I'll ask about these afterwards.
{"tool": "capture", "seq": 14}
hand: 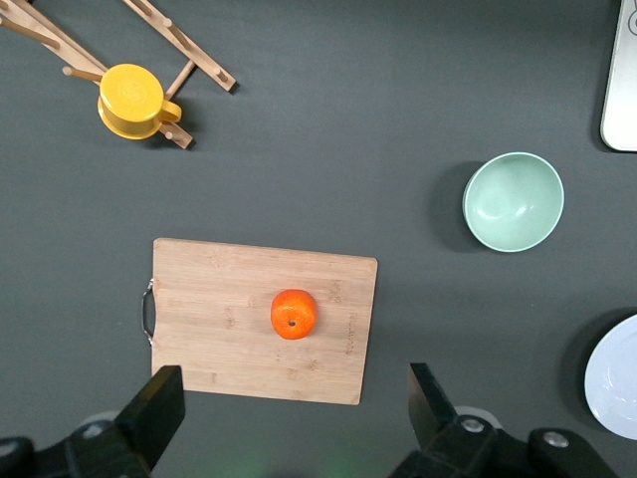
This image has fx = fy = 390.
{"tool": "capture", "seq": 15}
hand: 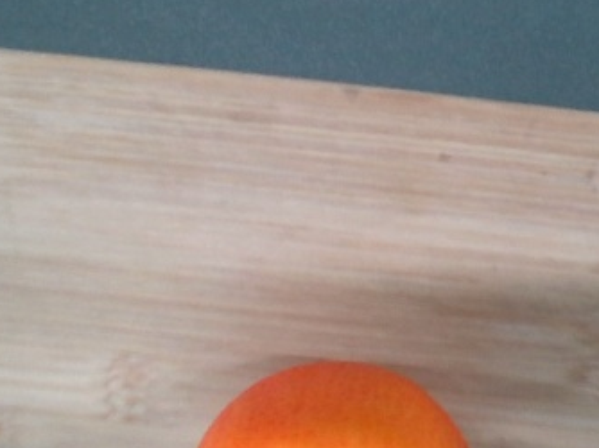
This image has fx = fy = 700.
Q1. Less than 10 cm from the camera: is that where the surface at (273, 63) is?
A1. no

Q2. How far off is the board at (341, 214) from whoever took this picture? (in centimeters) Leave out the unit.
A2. 17.1

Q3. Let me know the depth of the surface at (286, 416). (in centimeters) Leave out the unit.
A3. 13.4

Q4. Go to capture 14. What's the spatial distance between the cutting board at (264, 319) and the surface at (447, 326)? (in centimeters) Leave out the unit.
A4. 28.5

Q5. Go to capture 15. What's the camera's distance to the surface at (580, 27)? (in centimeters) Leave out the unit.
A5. 16.8

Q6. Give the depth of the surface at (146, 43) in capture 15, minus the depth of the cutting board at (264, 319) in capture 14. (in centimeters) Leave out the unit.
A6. -40.5

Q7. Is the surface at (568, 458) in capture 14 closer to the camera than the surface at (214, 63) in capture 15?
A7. yes

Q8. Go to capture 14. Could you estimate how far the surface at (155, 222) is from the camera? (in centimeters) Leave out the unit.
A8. 57.1

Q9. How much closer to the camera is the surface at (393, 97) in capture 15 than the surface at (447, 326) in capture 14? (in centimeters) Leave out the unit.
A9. 43.5

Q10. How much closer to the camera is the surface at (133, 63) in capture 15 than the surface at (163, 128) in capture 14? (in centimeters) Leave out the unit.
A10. 33.3

